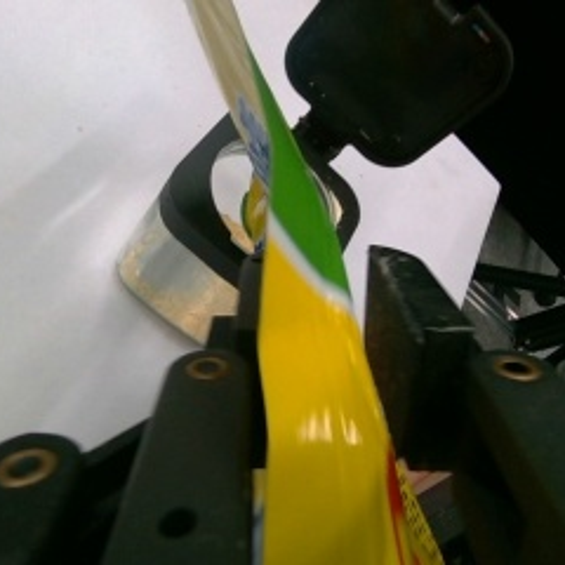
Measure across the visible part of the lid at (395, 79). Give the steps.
Physical size ≈ 8.4 cm
Edge pixels: (299, 94), (513, 61)
Size in pixels = sqrt((513 - 299)^2 + (94 - 61)^2) = 217 px
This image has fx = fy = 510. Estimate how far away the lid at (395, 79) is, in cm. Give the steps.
Distance from the camera = focal length * physical size / size in pixels = 510 * 8.4 / 217 = 19.7 cm
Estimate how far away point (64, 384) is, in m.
0.22
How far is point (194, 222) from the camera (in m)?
0.19
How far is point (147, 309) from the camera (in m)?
0.25
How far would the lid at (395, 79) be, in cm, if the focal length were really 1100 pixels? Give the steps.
Distance from the camera = focal length * physical size / size in pixels = 1100 * 8.4 / 217 = 42.6 cm
